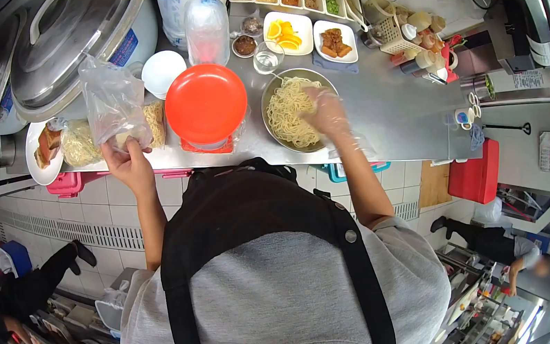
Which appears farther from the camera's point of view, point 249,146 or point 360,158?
point 249,146

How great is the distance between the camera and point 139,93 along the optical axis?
0.746 ft

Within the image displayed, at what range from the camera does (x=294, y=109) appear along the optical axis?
0.52m

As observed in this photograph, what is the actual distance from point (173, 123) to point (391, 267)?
429mm

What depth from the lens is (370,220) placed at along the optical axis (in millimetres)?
405

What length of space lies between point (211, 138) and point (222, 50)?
0.18m

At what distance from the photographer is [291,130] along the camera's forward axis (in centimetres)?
53.2

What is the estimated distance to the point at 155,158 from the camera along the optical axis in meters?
0.53

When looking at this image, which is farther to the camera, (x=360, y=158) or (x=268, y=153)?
(x=268, y=153)

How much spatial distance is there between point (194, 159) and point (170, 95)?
0.23 m

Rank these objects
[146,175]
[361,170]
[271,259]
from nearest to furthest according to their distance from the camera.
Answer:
1. [271,259]
2. [146,175]
3. [361,170]

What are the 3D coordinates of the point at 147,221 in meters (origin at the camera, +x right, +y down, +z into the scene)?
(-0.215, 0.086, 0.308)

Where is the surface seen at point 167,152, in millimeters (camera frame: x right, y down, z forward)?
(-304, -54, 550)

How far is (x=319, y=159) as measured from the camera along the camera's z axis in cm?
72.1

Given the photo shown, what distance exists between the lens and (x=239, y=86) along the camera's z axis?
400 millimetres

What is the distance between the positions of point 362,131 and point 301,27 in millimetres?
394

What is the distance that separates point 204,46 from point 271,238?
332 millimetres

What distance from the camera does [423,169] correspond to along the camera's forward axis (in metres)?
1.72

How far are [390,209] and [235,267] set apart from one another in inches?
13.47

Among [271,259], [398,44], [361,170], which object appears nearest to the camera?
[271,259]

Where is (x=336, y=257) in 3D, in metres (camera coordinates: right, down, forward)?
(0.064, 0.089, 0.203)

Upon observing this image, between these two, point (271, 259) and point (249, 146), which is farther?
point (249, 146)

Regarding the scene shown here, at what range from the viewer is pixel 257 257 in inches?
8.19
